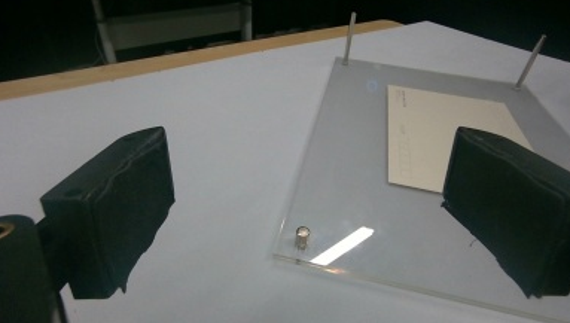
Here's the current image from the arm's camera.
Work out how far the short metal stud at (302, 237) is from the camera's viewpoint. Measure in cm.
19.2 cm.
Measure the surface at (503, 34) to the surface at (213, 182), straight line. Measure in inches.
About 37.7 in, straight-line.
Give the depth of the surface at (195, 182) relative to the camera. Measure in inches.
Approximately 9.3 in.
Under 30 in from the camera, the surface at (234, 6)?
No.
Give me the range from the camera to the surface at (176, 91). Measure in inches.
Approximately 13.7 in.
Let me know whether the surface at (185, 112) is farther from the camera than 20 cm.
Yes.
